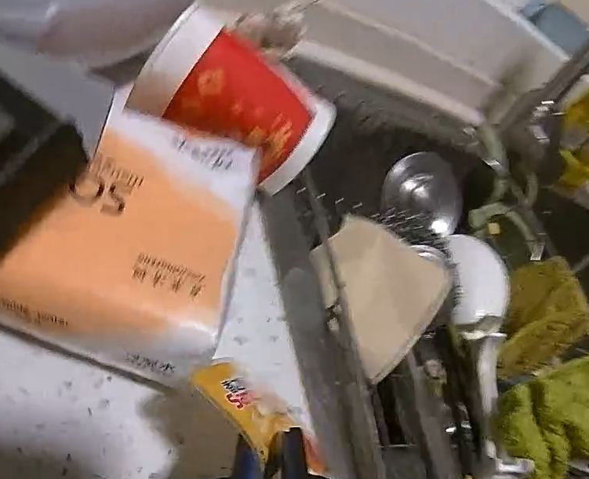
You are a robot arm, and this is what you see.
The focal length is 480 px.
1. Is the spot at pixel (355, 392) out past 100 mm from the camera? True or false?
True.
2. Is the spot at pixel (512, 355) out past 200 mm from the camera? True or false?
True.
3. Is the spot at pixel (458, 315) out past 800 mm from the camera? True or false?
False.
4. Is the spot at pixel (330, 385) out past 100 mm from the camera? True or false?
True.
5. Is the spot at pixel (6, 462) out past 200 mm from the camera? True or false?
False.
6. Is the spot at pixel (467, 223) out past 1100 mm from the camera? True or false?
False.
